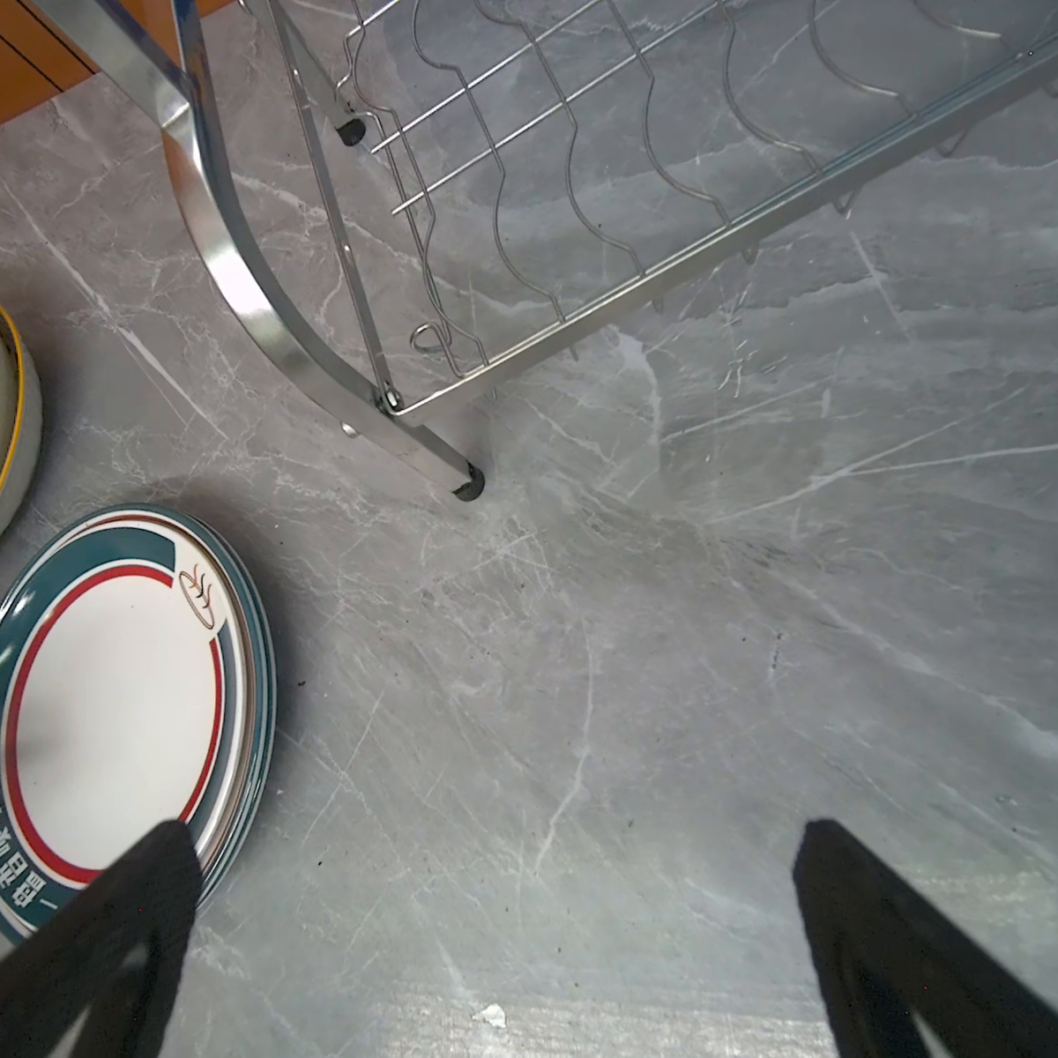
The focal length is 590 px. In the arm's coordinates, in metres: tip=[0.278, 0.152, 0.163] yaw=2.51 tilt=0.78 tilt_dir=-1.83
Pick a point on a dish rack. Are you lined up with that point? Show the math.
Dish rack: pixel (569, 93)
Going straight down, the gripper lands at: (642, 754)
Gap right in the image ≈ -0.024 m
Gap up in the image ≈ 0.309 m
Image right, in the arm's axes = (cos(yaw), sin(yaw)) = (cos(2.51), sin(2.51)) = (-0.807, 0.590)
Image up, in the arm's axes = (-sin(yaw), cos(yaw)) = (-0.590, -0.807)
Move = gap right × image right + gap up × image up = -0.024 × (-0.807, 0.590) + 0.309 × (-0.590, -0.807) = (-0.163, -0.264) m
New position = tip + move = (0.278, 0.152) + (-0.163, -0.264) = (0.115, -0.112) m
Length of the move = √((-0.163)² + (-0.264)²) = 0.310 m
Lined up (within 0.02 m)? 0.310 ≥ 0.02, so no
